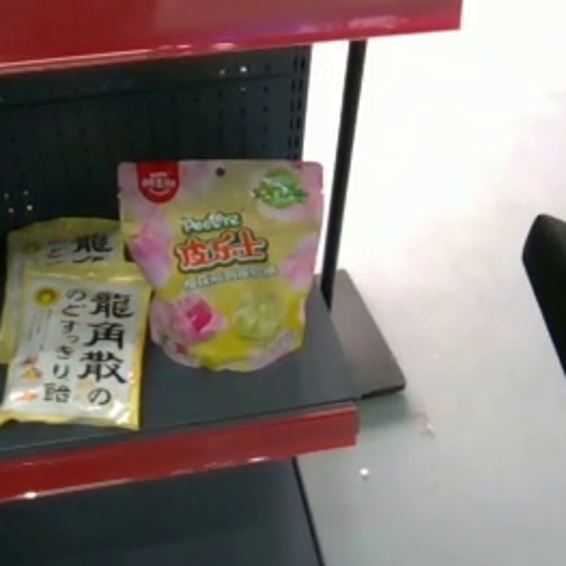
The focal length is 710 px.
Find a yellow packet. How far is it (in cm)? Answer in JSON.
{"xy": [85, 300], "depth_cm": 73.2}
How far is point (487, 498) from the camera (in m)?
1.129
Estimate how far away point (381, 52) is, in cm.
193.8
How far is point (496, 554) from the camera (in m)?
1.072
